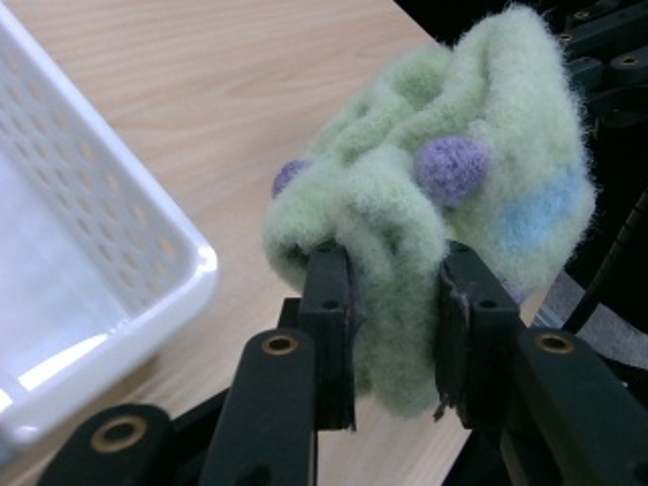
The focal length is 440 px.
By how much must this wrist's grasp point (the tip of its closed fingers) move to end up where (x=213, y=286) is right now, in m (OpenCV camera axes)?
(-0.050, 0.005, 0.022)

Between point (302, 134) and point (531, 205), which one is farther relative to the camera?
point (302, 134)

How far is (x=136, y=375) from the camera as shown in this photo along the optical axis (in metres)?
0.190

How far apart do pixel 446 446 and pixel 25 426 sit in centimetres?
19.2

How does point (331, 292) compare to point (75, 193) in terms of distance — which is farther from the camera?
point (75, 193)

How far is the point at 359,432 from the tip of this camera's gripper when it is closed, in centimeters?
13.2

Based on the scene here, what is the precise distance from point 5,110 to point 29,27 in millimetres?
110

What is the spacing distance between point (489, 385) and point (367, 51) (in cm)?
38.2

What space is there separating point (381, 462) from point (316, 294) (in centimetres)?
17.0

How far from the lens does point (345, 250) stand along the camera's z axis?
3.41 inches

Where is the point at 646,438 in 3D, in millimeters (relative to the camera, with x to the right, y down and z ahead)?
(33, 20, 43)

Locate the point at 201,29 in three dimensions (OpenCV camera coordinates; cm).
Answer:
(-8.8, -15.4, 32.3)

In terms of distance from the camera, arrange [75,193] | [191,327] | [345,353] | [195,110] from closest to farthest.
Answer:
[345,353] → [75,193] → [191,327] → [195,110]

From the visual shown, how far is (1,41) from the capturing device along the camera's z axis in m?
0.161

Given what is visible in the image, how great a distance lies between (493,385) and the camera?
6.7 cm

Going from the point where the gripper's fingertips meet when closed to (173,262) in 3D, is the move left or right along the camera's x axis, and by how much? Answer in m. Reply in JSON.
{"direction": "left", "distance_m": 0.067}

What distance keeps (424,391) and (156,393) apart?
13.6 cm

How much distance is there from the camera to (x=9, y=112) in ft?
0.614

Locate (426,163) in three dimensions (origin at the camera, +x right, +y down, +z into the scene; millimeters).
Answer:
(20, -16, 85)

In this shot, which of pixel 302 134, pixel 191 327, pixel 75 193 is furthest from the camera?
pixel 302 134

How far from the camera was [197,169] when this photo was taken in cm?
25.8

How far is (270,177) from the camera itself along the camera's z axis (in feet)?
0.904

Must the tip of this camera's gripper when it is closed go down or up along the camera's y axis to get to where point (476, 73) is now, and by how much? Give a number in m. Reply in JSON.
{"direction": "up", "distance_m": 0.045}

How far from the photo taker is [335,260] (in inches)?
3.28

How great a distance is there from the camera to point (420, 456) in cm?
21.8

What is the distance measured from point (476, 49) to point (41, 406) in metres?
0.129
